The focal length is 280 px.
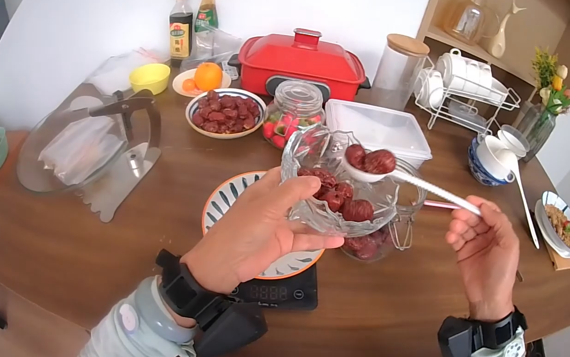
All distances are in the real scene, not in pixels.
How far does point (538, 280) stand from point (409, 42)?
2.081 ft

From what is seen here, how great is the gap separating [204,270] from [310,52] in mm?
585

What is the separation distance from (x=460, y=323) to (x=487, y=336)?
4.3 cm

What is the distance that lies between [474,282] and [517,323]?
0.241ft

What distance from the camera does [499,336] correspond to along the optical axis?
19.0 centimetres

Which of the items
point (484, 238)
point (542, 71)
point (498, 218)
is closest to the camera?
point (498, 218)

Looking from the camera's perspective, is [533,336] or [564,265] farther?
[564,265]

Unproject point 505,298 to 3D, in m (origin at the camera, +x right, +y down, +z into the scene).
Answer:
(0.215, 0.116, 0.196)

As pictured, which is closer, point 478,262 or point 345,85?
point 478,262

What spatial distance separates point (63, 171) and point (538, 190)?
4.133ft

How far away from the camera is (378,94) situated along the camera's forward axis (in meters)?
0.634

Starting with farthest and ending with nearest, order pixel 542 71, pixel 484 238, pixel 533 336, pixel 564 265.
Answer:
pixel 542 71 → pixel 564 265 → pixel 533 336 → pixel 484 238

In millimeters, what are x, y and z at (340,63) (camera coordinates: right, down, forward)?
(132, -283, 645)

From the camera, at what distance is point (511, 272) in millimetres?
197

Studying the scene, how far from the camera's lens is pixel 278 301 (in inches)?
14.27

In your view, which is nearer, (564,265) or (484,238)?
(484,238)

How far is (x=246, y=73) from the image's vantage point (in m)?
0.648

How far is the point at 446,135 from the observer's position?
71.6 cm

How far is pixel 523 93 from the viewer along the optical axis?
77.6 cm

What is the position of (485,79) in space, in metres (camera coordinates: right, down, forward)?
(0.530, -0.272, 0.587)

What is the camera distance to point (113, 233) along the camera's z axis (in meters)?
0.394

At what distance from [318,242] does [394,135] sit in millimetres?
479

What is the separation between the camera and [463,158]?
26.20 inches
